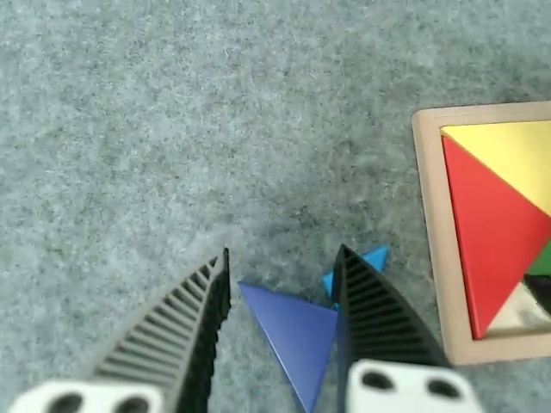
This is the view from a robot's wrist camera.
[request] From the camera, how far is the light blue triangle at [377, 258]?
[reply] About 17.8 centimeters
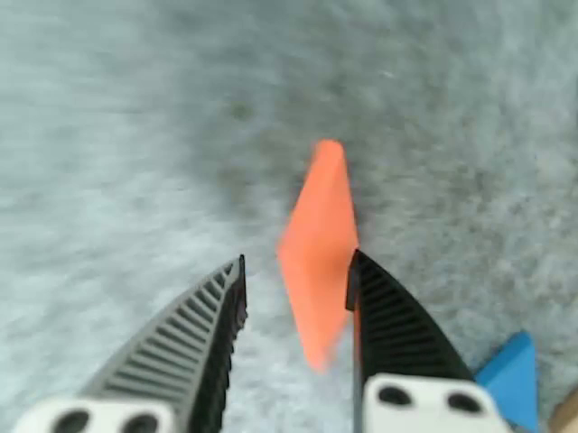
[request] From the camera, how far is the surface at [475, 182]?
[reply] About 13.3 centimeters
